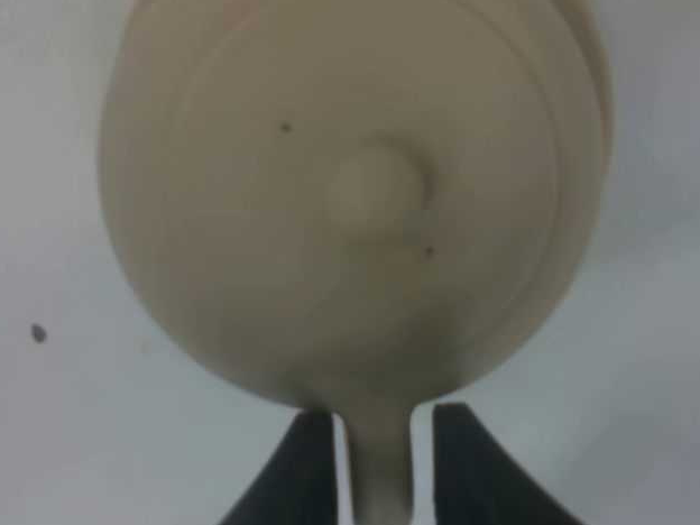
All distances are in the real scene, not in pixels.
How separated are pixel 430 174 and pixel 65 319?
99 millimetres

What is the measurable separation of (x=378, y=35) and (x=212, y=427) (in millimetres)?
109

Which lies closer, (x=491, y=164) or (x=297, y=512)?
(x=297, y=512)

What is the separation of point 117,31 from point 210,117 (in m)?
0.035

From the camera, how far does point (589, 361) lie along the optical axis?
0.193 metres

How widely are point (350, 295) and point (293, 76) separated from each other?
1.68 inches

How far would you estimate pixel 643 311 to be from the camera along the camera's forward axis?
0.627 ft

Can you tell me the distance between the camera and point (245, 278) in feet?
0.440

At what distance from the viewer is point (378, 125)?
0.422 feet

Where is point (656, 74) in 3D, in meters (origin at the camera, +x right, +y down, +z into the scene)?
(0.076, -0.046, 0.171)

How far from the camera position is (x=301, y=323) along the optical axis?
0.134 m

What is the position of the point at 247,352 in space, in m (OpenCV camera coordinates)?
(-0.021, 0.018, 0.140)

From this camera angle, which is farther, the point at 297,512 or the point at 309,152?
the point at 309,152

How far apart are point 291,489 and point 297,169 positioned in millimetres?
61

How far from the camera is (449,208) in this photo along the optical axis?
0.134 meters

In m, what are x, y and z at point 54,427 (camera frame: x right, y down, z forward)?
(-0.076, 0.043, 0.178)

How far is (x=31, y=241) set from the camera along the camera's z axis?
16.5 cm

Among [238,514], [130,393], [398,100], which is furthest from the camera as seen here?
[130,393]

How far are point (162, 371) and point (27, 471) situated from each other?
0.046 meters

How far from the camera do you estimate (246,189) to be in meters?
0.131

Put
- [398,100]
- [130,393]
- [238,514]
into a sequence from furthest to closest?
[130,393] → [398,100] → [238,514]

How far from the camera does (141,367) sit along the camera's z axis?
0.175m
